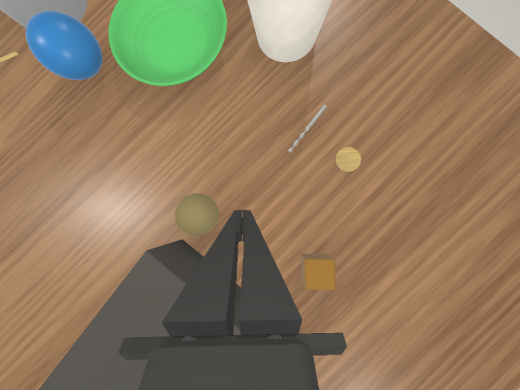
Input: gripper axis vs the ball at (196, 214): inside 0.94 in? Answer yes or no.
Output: No.
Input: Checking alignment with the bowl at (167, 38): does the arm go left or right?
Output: Left.
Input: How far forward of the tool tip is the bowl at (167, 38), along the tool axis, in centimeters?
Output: 17.3 cm.
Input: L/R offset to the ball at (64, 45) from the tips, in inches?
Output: Left: 6.3 in.
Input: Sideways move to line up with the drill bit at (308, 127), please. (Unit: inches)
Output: Right: 2.5 in.
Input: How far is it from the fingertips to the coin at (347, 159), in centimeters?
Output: 12.5 cm.
